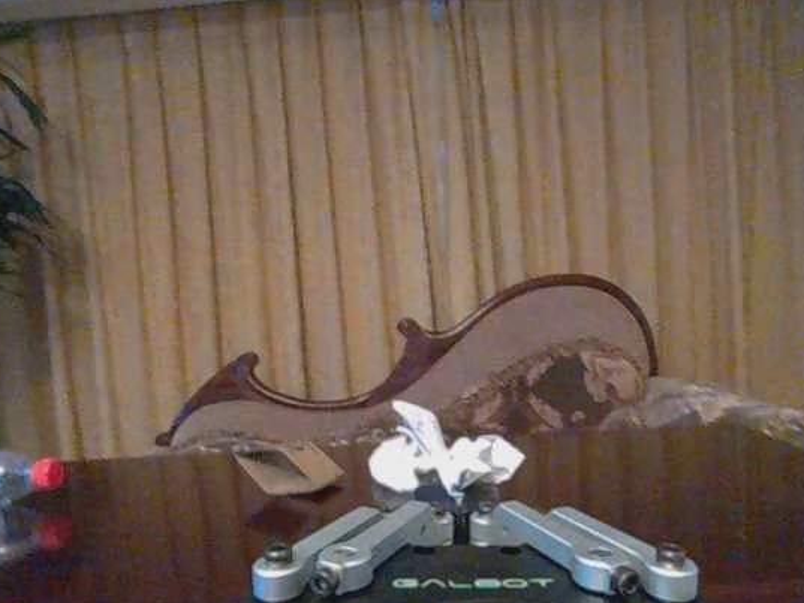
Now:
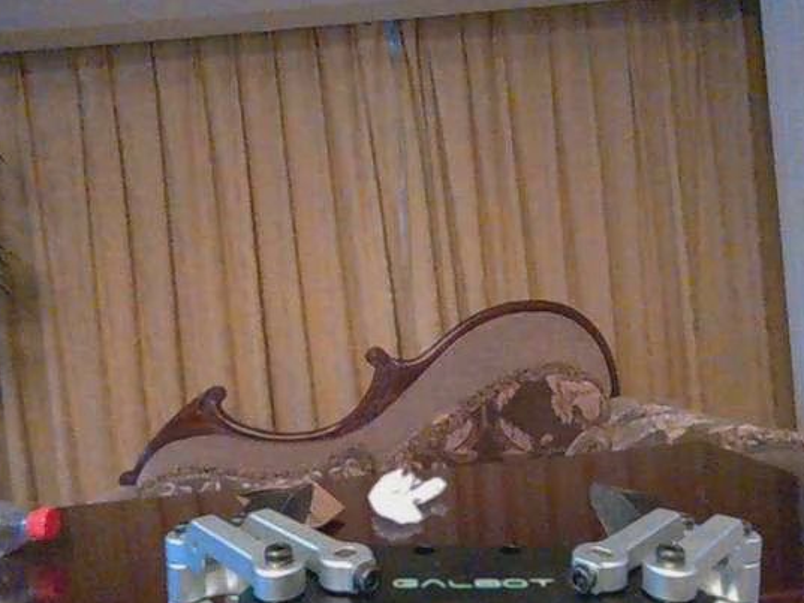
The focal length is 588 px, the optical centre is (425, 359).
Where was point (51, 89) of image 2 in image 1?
[99, 53]
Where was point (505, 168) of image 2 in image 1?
[549, 138]
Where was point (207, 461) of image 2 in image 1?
[237, 425]
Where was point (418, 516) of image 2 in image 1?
[415, 485]
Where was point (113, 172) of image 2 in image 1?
[156, 139]
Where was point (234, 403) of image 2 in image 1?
[268, 370]
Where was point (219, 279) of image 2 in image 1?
[257, 247]
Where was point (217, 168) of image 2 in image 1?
[258, 135]
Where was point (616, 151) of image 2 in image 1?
[667, 121]
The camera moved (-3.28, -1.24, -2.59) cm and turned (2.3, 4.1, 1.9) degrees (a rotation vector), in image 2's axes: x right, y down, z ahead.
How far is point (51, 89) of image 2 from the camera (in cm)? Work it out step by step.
In image 1: (99, 53)
Lens distortion: small
Without the rotation = (99, 53) rotated by (-2.3, -4.1, -1.9) degrees = (39, 82)
Parallax in x = 39 - 51 = -12 px
Pixels from centre = 39 - 425 = -386 px
Depth = (focal length * move right - pixels from centre * move ahead) / parallax = (588 * (-3.28) - (-386) * (-2.59)) / (-12) = (-1928.64 - 999.74) / (-12) = -2928.38 / (-12) = 244.0 cm
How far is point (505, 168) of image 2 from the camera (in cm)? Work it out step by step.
In image 1: (549, 138)
Lens distortion: small
Without the rotation = (549, 138) rotated by (-2.3, -4.1, -1.9) degrees = (497, 164)
Parallax in x = 497 - 505 = -8 px, too small to triangulate
Estimated depth ≈ 250.5 cm
